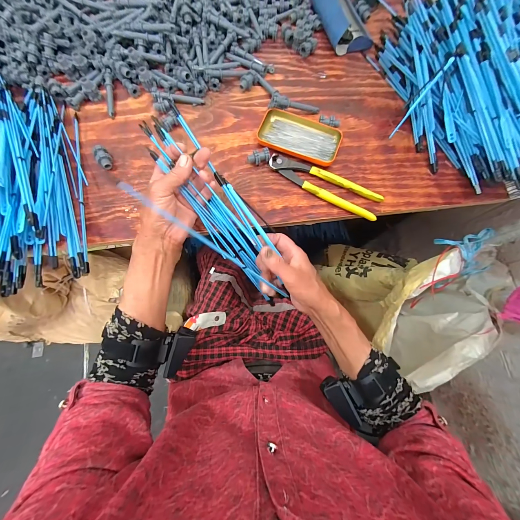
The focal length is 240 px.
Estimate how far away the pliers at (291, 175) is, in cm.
41.4
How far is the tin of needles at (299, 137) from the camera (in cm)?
43.7
